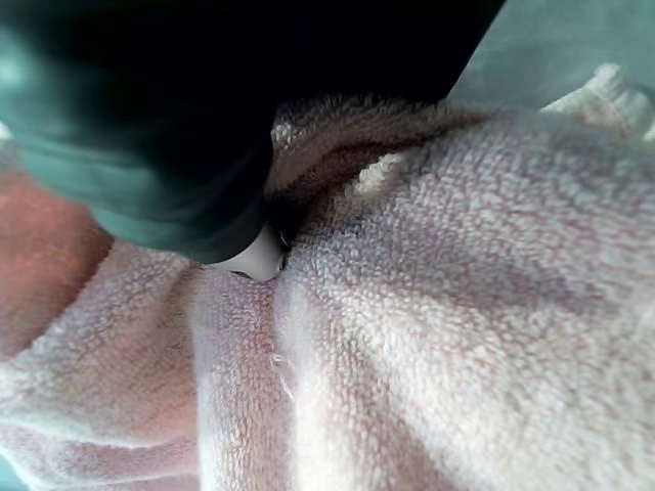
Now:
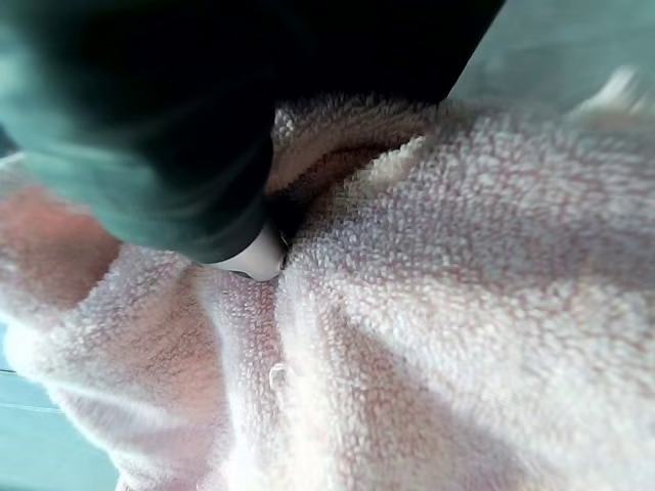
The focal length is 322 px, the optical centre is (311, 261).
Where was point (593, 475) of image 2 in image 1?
out of view
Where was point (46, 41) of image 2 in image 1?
on the gripper
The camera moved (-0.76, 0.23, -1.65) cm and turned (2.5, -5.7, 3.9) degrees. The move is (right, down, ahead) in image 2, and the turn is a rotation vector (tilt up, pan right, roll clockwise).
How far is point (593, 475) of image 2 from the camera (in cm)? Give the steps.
In image 1: out of view, so can't triangulate
Estimated depth ≈ 9.4 cm
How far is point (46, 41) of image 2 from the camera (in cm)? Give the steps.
In image 1: it moves with the camera, so can't triangulate
Estimated depth ≈ 4.6 cm
